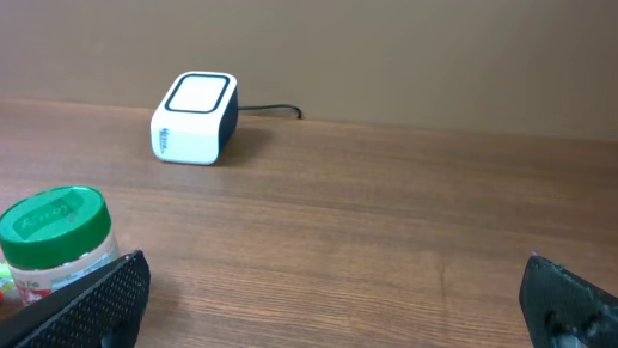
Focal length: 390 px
Which side of the fingers is the jar on, and how far over? Answer in mm. Roughly is fine. Answer: Close to 183 mm to the left.
Depth of the jar from the viewer? Answer in mm. Roughly is fine. Answer: The depth is 251 mm.
